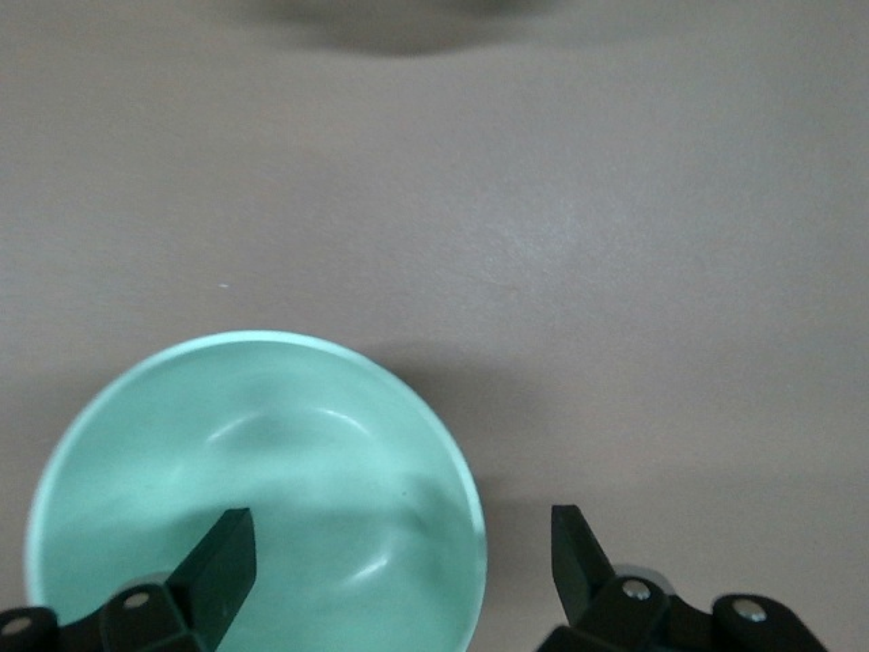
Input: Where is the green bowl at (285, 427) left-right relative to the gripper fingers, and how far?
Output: Best guess: 4 cm to the left.
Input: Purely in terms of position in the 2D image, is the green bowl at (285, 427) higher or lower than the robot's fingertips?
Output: In the 2D image, the green bowl at (285, 427) appears higher than the robot's fingertips.
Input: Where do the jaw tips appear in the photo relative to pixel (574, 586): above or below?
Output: In the photo, the jaw tips are above pixel (574, 586).
